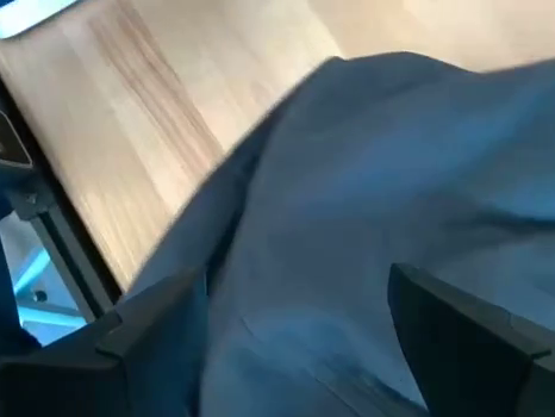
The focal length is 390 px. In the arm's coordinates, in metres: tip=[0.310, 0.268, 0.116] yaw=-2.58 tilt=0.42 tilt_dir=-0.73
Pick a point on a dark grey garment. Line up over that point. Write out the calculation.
Dark grey garment: at (431, 166)
Spot straight below the gripper: (307, 259)
Error right in the image ~ 0.065 m
Error up in the image ~ 0.049 m
Image right, in the arm's axes = (cos(yaw), sin(yaw)) = (cos(-2.58), sin(-2.58)) = (-0.846, -0.533)
Image up, in the arm's axes = (-sin(yaw), cos(yaw)) = (0.533, -0.846)
Move = error right * image right + error up * image up = 0.065 * (-0.846, -0.533) + 0.049 * (0.533, -0.846) = (-0.029, -0.076) m
Target = tip + move = (0.310, 0.268) + (-0.029, -0.076) = (0.281, 0.192) m
Distance to move = sqrt((-0.029)**2 + (-0.076)**2) = 0.081 m
Lined up already (within 0.02 m)? 0.081 >= 0.02, so no
